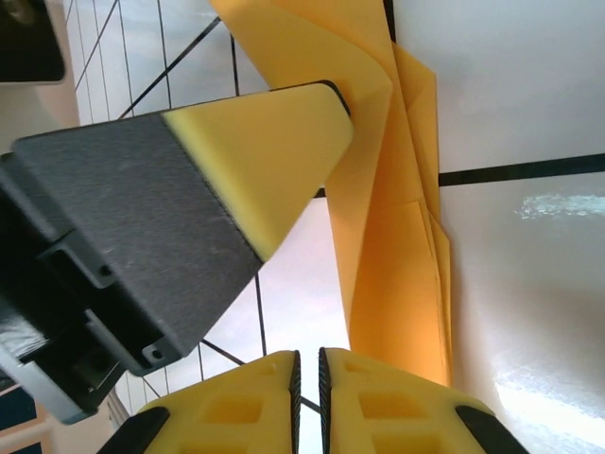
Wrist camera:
the spot at pixel (x=373, y=365) compared to the spot at pixel (x=456, y=165), nearer: The spot at pixel (x=373, y=365)
distance camera to the spot at pixel (x=123, y=247): 7.4 cm
estimated depth of the spot at pixel (x=579, y=393): 8.9 cm
the spot at pixel (x=547, y=334) distance from lens: 9.3 cm
